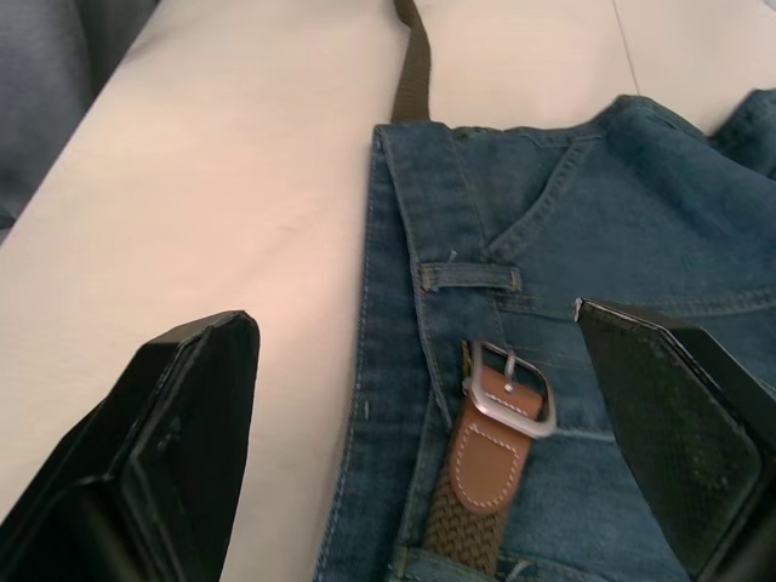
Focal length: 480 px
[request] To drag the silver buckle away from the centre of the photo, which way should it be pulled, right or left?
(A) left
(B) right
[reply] (B)
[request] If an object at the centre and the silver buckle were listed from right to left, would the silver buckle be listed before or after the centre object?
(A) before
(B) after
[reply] (A)
